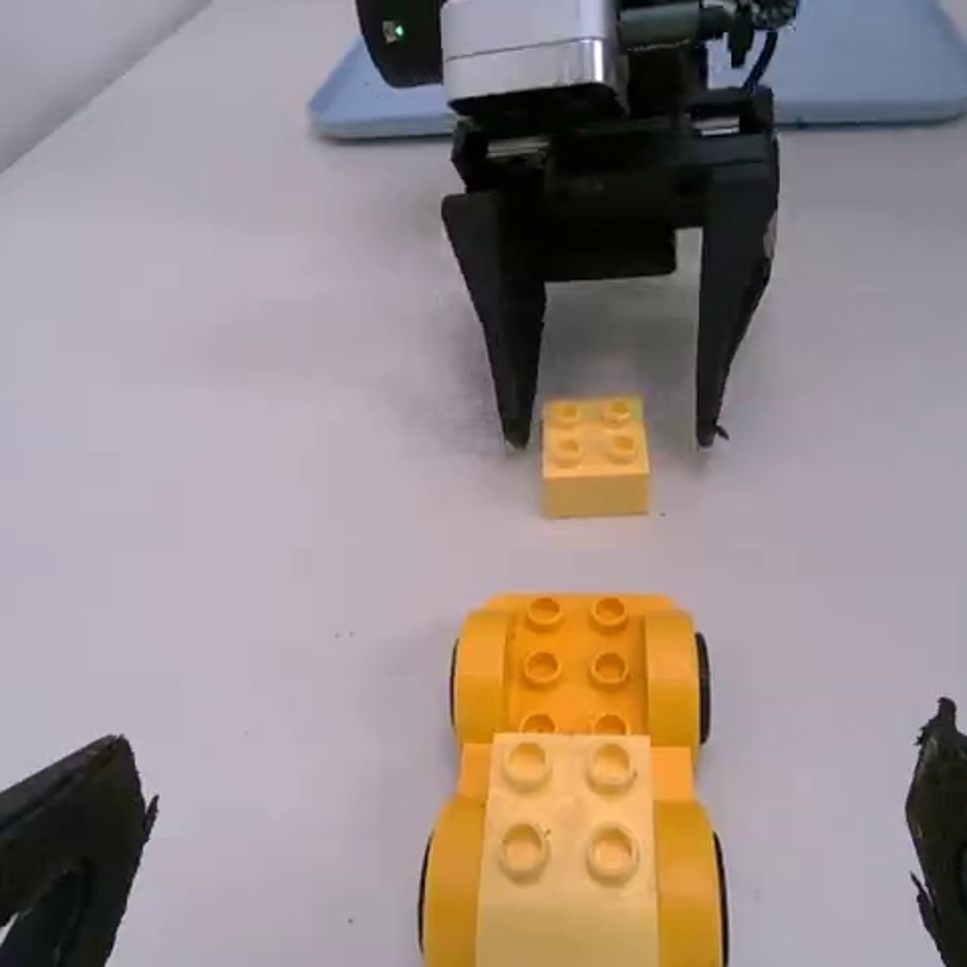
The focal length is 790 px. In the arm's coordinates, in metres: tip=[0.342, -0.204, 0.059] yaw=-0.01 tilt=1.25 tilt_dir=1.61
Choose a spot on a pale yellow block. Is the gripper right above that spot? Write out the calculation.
Pale yellow block: pixel (565, 847)
Spot straight below the gripper: (578, 929)
Gap right in the image: about -0.001 m
Gap up in the image: about 0.014 m
Image right, in the arm's axes = (cos(yaw), sin(yaw)) = (cos(-0.01), sin(-0.01)) = (1.000, -0.010)
Image up, in the arm's axes = (-sin(yaw), cos(yaw)) = (0.010, 1.000)
Move = gap right * image right + gap up * image up = -0.001 * (1.000, -0.010) + 0.014 * (0.010, 1.000) = (-0.001, 0.014) m
Goal = tip + move = (0.342, -0.204) + (-0.001, 0.014) = (0.341, -0.190) m
Distance to move = sqrt((-0.001)^2 + 0.014^2) = 0.014 m
Lined up (within 0.02 m)? 0.014 < 0.02, so yes
